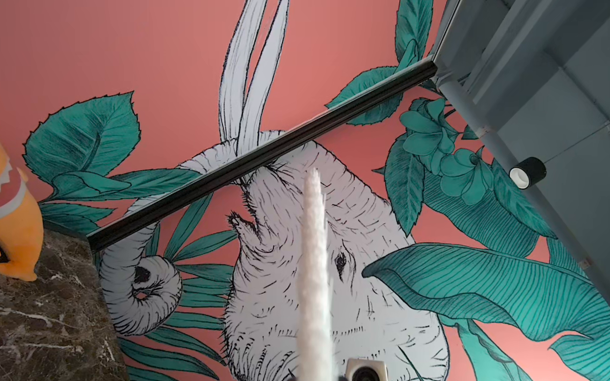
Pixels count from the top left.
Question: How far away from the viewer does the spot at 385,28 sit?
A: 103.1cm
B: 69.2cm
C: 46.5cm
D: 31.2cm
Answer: B

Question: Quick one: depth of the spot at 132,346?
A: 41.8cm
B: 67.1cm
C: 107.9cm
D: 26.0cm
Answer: B

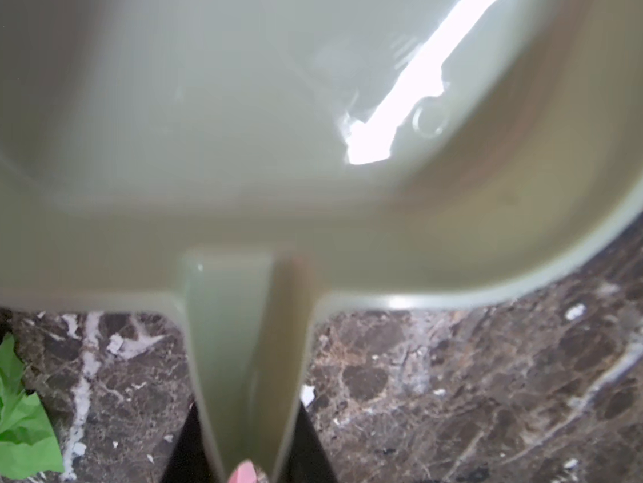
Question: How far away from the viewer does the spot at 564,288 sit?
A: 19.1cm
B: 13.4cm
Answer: B

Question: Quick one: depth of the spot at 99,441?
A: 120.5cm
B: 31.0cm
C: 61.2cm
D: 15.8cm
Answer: D

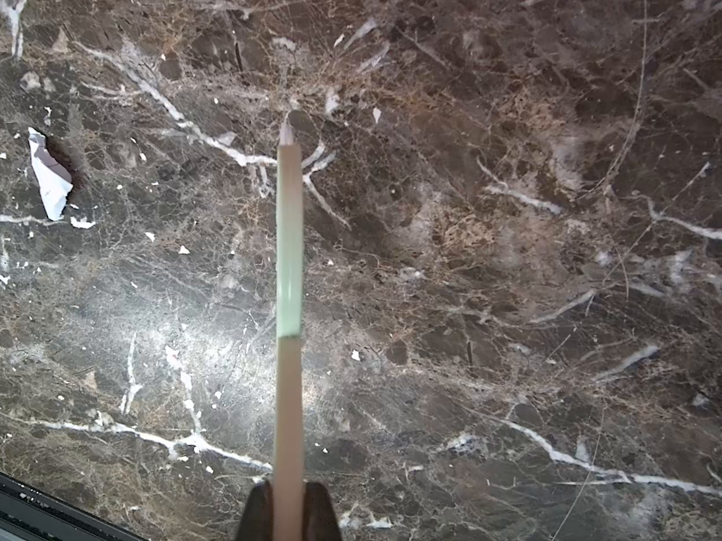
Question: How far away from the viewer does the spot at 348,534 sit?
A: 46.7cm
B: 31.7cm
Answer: B

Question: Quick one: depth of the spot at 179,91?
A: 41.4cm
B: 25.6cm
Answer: B

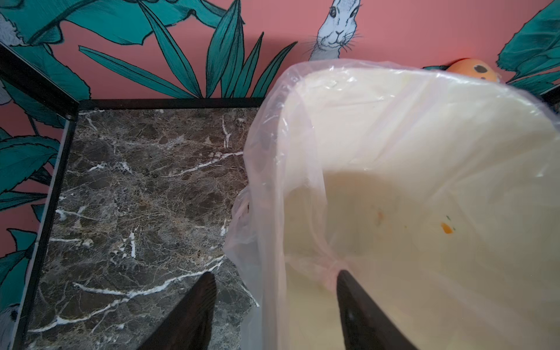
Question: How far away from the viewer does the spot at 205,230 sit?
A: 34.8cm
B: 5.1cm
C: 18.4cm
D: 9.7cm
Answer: A

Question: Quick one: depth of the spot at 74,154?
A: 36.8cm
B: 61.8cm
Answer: A

